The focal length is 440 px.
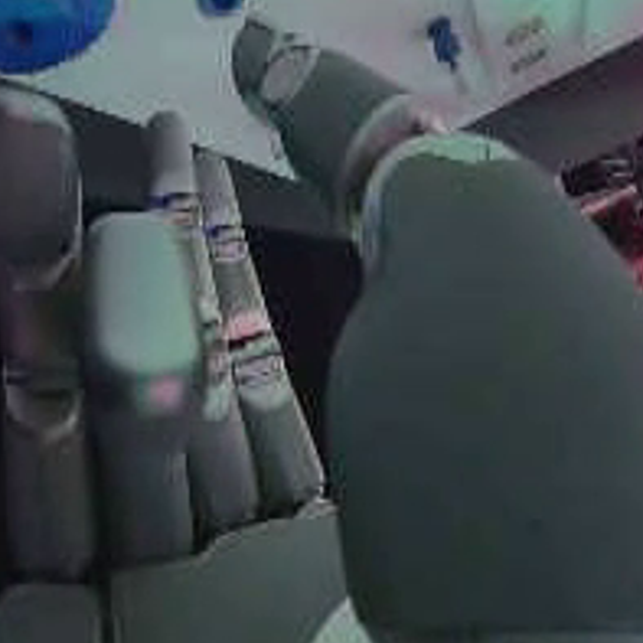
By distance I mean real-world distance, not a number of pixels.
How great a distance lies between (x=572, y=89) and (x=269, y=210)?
0.931 ft

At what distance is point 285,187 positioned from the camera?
34.5 cm

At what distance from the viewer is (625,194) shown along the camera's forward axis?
1273 mm

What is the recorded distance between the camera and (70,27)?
113mm

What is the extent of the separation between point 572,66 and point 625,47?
0.052 meters

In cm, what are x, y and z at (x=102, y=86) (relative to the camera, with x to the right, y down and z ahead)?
(-9.7, -8.0, 16.9)

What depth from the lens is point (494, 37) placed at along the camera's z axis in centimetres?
21.1

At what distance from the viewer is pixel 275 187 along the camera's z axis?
34.0cm

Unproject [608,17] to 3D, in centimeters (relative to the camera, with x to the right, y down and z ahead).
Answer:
(18.5, -15.1, 21.7)

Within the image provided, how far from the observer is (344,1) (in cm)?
16.7

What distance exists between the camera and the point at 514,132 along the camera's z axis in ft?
1.232

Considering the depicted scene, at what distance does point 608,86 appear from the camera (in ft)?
1.082

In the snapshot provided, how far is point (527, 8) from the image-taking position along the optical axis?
18.9 cm

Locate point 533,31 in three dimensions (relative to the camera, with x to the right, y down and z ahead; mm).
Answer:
(122, -131, 211)
